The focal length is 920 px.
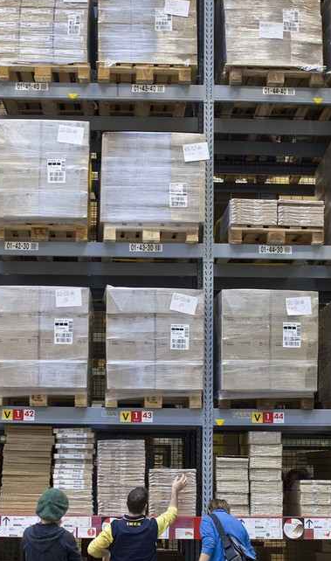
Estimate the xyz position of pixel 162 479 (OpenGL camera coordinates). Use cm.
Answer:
(-2, -176, -806)

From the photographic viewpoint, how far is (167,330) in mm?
8091

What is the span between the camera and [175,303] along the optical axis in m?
8.14

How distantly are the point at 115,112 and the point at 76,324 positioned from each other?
2.49 m

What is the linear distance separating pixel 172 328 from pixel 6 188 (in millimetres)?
1960

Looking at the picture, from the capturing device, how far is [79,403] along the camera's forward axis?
815 centimetres

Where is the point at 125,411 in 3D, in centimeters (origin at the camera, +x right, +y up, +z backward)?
(-36, -118, -821)

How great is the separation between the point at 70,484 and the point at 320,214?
3.36 m

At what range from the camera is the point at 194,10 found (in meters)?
8.77

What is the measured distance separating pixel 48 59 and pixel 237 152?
91.2 inches

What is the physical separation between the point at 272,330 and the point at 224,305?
48 centimetres

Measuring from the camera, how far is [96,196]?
10.1m

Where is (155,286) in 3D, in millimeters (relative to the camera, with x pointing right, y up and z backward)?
(-115, -63, -10069)

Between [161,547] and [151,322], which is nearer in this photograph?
[151,322]

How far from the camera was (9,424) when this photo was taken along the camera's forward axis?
8.56 meters

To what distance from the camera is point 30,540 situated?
6571mm

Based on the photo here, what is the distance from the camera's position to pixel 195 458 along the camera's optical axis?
9814 mm

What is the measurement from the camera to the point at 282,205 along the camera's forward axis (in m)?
8.50

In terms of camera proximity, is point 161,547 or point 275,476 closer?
point 275,476

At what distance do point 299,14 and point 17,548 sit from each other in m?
6.33
